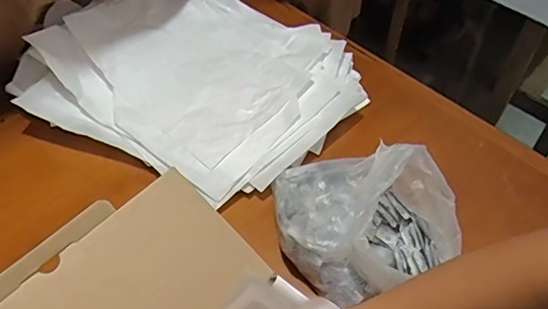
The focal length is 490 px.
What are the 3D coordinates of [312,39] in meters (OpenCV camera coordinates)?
(0.063, -0.186, 0.795)

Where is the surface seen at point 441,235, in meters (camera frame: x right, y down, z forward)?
(0.193, 0.093, 0.561)

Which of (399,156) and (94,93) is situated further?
(94,93)

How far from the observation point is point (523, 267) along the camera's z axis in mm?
342

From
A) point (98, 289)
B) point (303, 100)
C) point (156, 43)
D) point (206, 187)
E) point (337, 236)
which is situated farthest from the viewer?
point (156, 43)

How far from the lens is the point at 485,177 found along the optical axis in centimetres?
68.3

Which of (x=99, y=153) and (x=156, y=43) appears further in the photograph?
(x=156, y=43)

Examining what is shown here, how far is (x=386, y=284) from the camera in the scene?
513 mm

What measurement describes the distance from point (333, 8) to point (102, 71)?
0.444 m

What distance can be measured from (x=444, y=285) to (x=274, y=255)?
0.299 meters

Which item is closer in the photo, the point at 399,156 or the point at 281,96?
the point at 399,156

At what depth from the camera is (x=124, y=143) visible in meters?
0.685

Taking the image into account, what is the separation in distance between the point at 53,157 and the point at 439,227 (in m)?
0.521

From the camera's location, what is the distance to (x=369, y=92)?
0.770m

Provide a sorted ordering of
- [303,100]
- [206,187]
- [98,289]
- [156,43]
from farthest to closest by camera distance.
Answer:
[156,43]
[303,100]
[206,187]
[98,289]

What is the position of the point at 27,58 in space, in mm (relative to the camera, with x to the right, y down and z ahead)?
(-355, -139, 720)

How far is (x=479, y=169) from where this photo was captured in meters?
0.691

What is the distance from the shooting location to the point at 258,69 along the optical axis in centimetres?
76.6

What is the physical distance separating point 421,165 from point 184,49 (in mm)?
431

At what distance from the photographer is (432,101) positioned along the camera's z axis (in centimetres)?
76.7

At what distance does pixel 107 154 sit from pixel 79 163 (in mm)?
39

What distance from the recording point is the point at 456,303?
0.356 meters

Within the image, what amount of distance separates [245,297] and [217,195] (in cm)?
22.0
